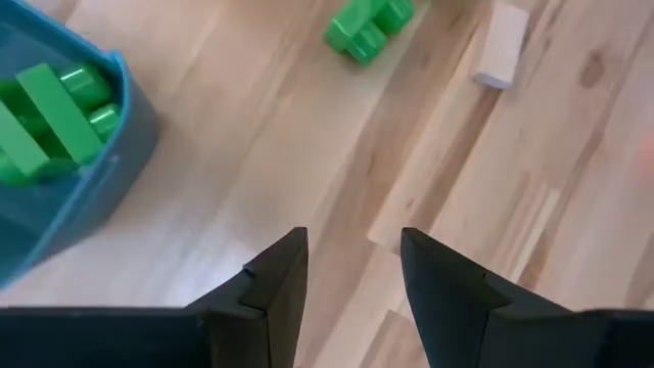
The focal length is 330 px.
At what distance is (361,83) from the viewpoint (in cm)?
26.0

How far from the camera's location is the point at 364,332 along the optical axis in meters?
0.26

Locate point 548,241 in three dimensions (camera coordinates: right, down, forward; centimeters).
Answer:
(18.6, 4.6, 27.9)

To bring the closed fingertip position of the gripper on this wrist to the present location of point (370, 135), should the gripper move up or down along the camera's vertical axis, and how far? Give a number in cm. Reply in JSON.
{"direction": "up", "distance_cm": 6.0}

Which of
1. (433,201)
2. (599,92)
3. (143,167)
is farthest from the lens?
(599,92)

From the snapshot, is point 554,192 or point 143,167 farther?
point 554,192

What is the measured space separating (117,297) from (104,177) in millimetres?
106

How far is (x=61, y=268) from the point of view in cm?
23.0

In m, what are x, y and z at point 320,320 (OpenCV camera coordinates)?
(-0.007, 0.102, 0.253)

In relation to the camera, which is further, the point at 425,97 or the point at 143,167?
the point at 425,97

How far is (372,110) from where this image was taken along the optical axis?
261 millimetres

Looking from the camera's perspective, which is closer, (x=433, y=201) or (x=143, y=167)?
(x=143, y=167)

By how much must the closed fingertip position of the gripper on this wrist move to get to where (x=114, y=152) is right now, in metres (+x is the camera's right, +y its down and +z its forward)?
(-0.122, -0.037, 0.062)

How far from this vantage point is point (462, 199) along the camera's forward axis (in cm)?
27.0

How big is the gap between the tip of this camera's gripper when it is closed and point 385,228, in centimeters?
15.6

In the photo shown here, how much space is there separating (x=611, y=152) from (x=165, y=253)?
1.244 feet

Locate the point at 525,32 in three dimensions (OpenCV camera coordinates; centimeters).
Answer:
(16.7, -13.2, 27.9)

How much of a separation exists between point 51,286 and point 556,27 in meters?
0.45

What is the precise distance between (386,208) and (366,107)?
80 mm

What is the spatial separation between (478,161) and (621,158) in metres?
0.14

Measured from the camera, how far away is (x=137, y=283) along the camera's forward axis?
0.24 meters

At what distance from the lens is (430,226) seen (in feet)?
0.87

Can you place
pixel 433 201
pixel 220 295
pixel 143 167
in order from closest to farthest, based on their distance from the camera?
1. pixel 220 295
2. pixel 143 167
3. pixel 433 201

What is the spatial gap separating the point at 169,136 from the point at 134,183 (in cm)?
4.2

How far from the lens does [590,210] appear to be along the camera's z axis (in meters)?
0.28

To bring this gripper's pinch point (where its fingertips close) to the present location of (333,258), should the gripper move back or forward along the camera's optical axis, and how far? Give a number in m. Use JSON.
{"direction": "forward", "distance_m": 0.146}

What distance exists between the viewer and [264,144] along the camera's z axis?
0.25 metres
